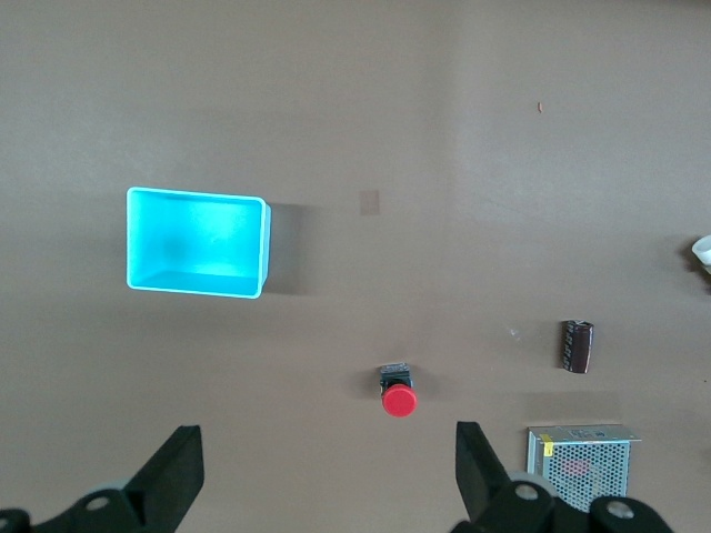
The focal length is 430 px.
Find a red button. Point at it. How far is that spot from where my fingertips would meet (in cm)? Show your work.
Where the fingertips would meet: pixel (331, 434), depth ≈ 16.4 cm
Red button: pixel (398, 399), depth ≈ 48.1 cm
Ahead = object depth − fingertip depth = 48.1 − 16.4 = 31.7 cm
Right of the fingertips ≈ 5.4 cm
Down from the fingertips ≈ 8.1 cm
Total distance = √(ahead² + right² + down²) = √(31.7² + 5.4² + 8.1²) = 33.2 cm
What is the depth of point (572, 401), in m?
0.564
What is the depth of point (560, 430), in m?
0.560
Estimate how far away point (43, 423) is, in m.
0.557
